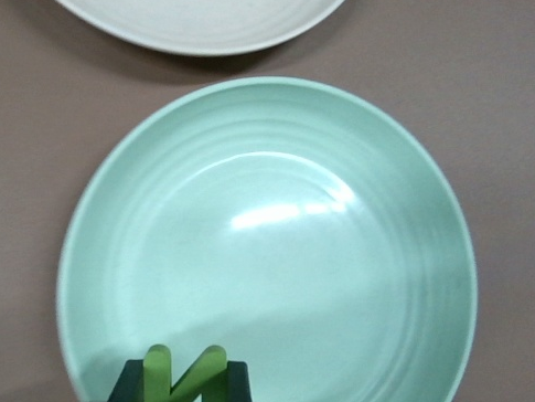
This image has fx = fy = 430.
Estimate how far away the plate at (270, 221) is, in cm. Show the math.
Real span ≈ 19.5 cm
Opposite edges: (72, 216), (475, 294)
Span in pixels = √((475 - 72)² + (294 - 216)²) = 410 px
Distance = focal length × real span / span in pixels = 430 × 19.5 / 410 = 20.5 cm
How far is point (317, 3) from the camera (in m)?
0.21
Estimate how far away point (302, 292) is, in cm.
21.8
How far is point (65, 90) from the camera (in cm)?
20.6
